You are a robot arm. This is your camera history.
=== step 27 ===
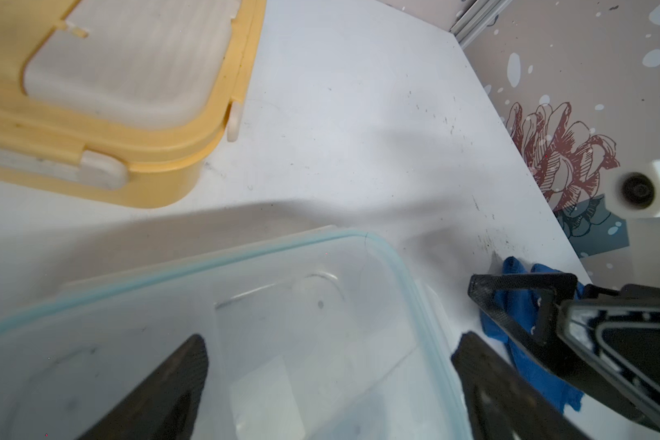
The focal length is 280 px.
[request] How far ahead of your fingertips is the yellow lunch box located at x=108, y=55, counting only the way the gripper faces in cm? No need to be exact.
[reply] 6 cm
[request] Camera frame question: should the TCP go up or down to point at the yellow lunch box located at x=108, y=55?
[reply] Up
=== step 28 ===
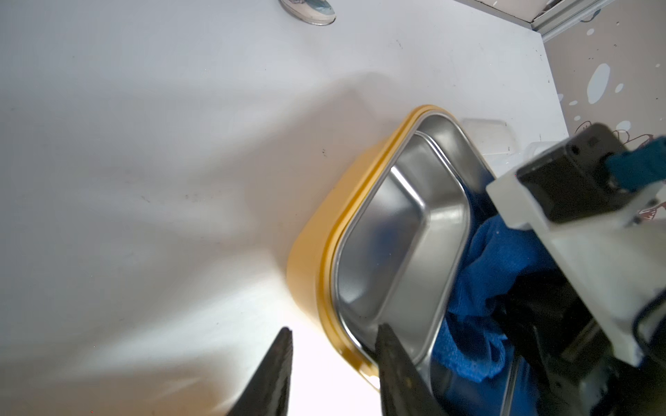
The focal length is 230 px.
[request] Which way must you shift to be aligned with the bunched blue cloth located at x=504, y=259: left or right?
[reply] Right
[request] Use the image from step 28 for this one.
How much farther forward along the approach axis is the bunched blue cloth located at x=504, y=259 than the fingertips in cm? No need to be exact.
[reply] 5 cm
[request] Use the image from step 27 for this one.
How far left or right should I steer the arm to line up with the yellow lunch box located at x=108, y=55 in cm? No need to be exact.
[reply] Left by 9 cm
